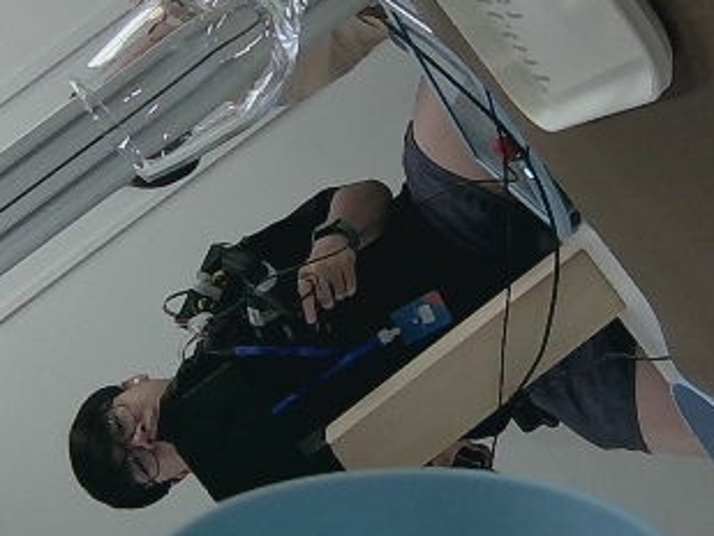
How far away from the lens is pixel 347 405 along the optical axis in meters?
1.48

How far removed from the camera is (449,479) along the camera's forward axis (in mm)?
243

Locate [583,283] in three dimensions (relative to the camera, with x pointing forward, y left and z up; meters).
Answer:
(1.326, -0.277, -0.018)

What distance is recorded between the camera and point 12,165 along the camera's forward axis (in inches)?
26.16

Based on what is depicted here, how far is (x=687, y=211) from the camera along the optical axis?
528 millimetres

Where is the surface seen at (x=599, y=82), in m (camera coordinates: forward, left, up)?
(0.492, -0.111, 0.086)

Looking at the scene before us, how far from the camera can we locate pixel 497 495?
0.24 m

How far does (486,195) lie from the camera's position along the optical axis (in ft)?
5.10

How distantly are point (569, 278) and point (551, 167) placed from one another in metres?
0.64

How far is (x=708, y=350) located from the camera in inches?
26.48

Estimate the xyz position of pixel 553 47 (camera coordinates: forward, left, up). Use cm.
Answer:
(52.4, -9.6, 10.8)

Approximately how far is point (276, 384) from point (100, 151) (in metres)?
0.83

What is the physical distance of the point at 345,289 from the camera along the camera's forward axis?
156.3cm

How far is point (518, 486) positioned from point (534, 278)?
1122 mm

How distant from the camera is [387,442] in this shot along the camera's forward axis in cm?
133.7
